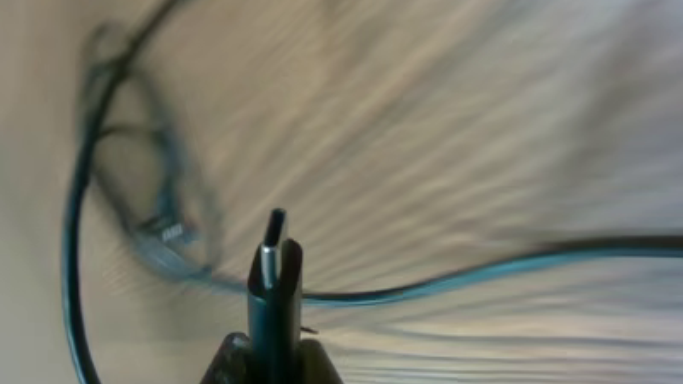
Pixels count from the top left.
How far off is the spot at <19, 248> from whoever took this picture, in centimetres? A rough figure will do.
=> 83
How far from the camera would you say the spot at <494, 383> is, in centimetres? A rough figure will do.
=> 23
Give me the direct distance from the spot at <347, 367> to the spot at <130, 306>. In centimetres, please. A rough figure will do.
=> 31
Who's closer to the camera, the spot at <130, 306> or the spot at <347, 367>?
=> spot at <347, 367>
